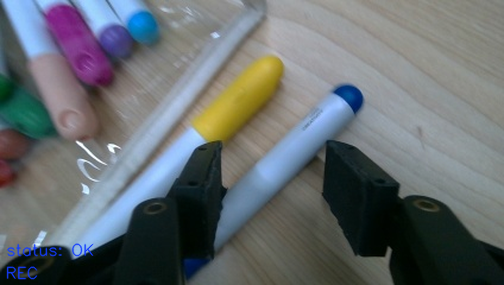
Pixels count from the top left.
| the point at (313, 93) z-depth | 12.0 cm |
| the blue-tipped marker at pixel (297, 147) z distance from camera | 10.3 cm |
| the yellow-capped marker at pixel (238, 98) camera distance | 10.9 cm |
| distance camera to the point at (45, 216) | 12.3 cm |
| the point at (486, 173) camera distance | 10.3 cm |
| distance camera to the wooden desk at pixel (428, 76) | 11.5 cm |
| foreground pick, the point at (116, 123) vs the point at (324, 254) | the point at (324, 254) |
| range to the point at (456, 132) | 10.8 cm |
